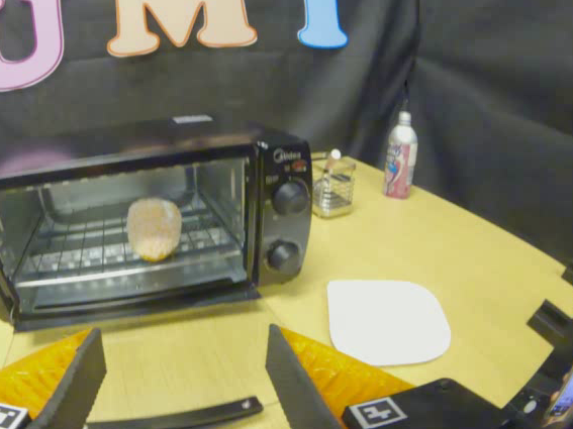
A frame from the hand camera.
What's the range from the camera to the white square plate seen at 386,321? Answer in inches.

I'd estimate 13.2 in.

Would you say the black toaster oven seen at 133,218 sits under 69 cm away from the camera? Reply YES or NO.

YES.

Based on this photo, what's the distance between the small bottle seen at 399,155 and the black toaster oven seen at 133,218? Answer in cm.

Roughly 55.4 cm in a straight line.

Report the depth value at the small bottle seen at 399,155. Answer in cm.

Roughly 66.4 cm from the viewpoint.

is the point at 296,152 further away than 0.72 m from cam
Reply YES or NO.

NO.

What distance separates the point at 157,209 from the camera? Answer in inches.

Looks like 12.3 in.

